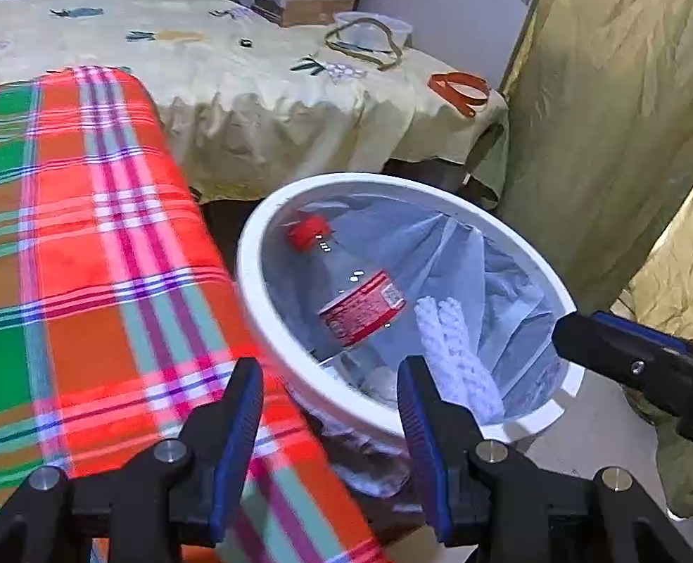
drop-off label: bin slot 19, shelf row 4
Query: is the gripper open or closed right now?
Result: the gripper is open.
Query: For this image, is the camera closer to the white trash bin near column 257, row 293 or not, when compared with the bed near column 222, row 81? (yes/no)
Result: Yes
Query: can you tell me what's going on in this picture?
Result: a black gripper is near a white bin lined with a pale bag, holding a red-capped bottle and a white knitted-looking item, beside a plaid cloth and a bed-like surface with a cream cover.
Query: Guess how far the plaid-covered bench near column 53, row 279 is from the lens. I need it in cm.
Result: 19.1 centimeters
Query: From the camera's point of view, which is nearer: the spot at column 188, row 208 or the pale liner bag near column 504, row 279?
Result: The spot at column 188, row 208
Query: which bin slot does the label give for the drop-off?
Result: the label gives bin slot 19.
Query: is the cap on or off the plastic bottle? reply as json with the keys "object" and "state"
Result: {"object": "plastic bottle", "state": "cap on"}
